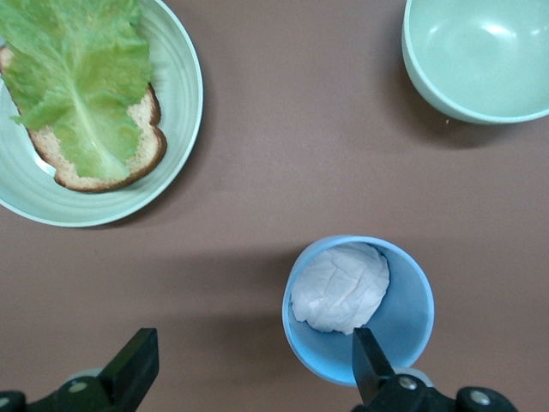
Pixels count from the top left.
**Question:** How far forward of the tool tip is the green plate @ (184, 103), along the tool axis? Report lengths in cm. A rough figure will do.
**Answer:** 12 centimeters

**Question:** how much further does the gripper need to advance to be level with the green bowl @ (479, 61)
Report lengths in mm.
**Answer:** 114 millimeters

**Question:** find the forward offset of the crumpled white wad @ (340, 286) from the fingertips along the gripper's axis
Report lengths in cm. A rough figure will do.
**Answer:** 7 centimeters

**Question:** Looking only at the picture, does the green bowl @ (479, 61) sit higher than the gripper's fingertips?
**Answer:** yep

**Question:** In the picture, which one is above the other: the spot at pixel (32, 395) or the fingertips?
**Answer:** the fingertips

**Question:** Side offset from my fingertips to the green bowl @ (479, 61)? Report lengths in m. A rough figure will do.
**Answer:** right by 0.17 meters

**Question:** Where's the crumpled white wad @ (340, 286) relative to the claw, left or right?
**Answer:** right

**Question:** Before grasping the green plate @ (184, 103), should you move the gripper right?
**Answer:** nope

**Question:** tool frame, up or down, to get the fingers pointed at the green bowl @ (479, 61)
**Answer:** up

